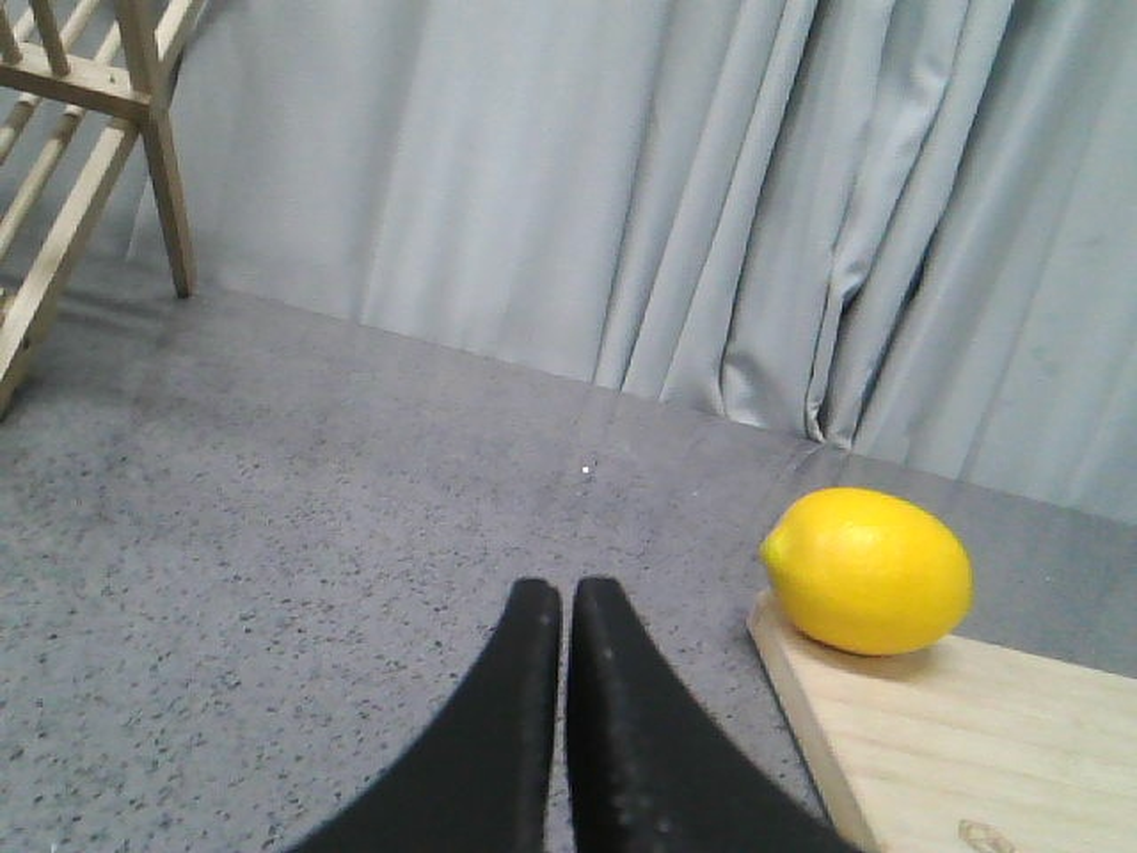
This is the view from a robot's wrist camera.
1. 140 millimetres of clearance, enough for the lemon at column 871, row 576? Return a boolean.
true
